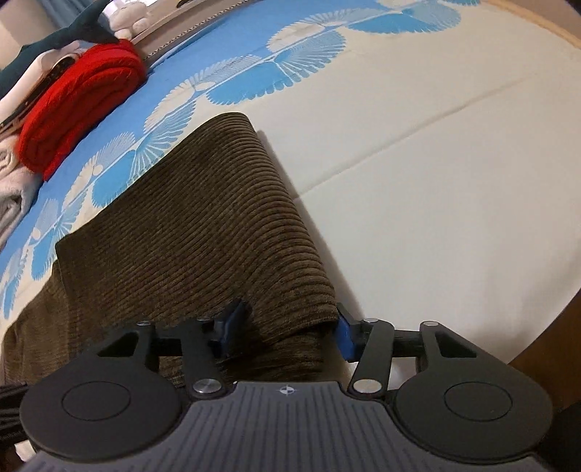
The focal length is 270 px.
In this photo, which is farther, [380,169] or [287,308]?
[380,169]

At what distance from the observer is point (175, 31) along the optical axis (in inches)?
36.15

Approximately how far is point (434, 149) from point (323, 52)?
29.7cm

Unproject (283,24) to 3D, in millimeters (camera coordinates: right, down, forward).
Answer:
(-15, -557, 523)

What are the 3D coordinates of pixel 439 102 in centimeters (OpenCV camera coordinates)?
(17.2, -16.4, 24.6)

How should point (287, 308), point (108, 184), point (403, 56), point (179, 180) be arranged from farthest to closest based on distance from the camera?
point (108, 184) > point (403, 56) > point (179, 180) > point (287, 308)

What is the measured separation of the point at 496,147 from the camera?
0.198 metres

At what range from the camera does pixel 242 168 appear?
201 mm

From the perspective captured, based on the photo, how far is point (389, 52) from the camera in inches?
12.69

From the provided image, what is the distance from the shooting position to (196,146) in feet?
0.750

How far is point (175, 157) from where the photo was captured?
23.5cm

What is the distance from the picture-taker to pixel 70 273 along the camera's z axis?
0.785ft

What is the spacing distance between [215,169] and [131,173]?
0.975 ft

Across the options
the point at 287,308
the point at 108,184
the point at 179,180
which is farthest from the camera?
the point at 108,184

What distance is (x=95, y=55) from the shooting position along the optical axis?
579mm

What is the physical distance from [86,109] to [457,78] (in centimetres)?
101.4

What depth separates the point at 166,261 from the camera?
200 mm

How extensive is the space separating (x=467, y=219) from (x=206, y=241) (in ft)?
0.665

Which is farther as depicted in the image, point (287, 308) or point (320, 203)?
point (320, 203)

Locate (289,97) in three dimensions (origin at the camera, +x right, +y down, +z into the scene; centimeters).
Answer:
(0.0, -20.2, 33.5)

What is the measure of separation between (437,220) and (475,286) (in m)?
0.061

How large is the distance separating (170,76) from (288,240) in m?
0.741

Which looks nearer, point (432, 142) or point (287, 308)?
point (287, 308)
